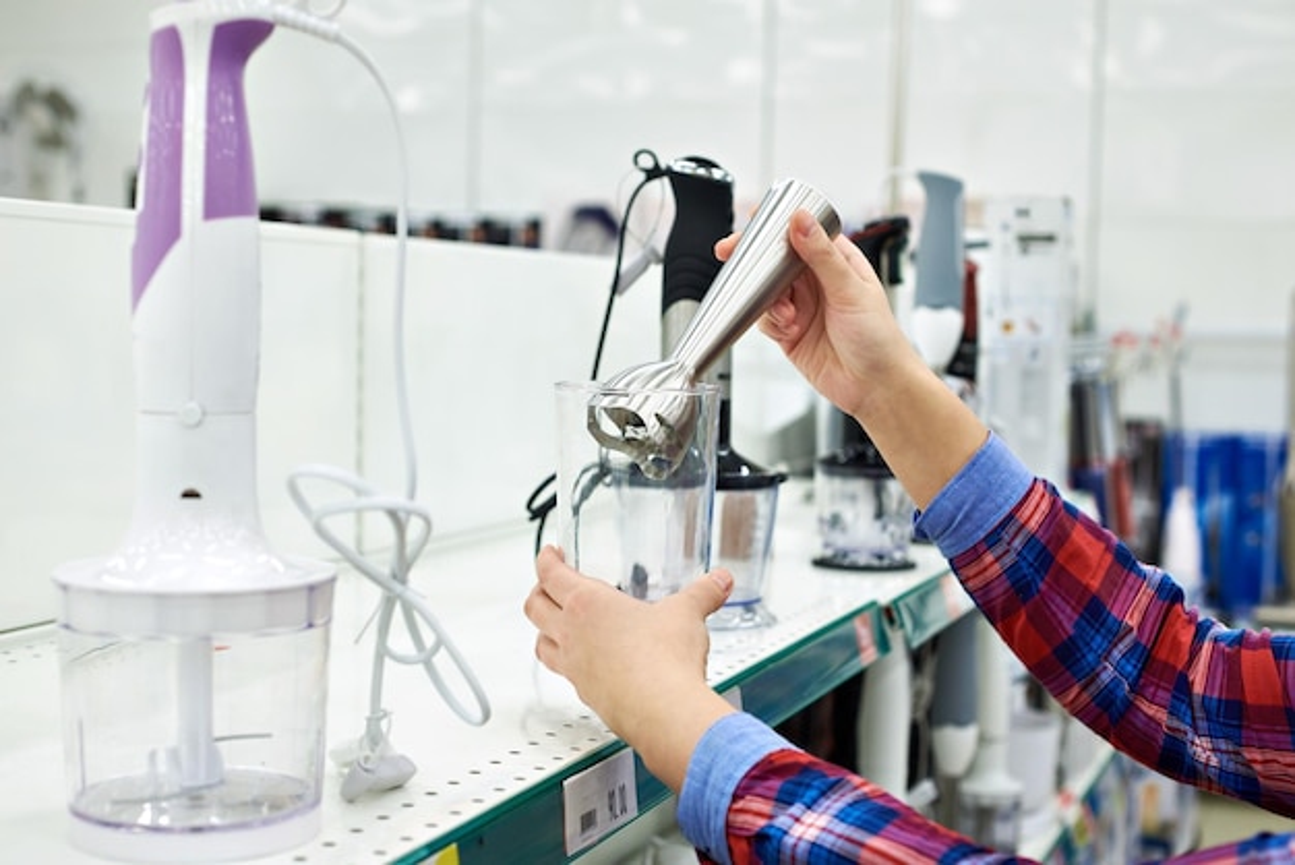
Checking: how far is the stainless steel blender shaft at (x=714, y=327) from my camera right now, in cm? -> Close to 134.3 centimeters.
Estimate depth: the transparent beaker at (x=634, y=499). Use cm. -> The transparent beaker at (x=634, y=499) sits about 144.3 centimeters away.
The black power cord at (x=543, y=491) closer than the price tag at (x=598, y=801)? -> no
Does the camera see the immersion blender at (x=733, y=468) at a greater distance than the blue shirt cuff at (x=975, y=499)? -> yes
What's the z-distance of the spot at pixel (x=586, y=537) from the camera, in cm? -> 142.6 centimeters.
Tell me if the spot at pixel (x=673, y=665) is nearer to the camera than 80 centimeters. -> no
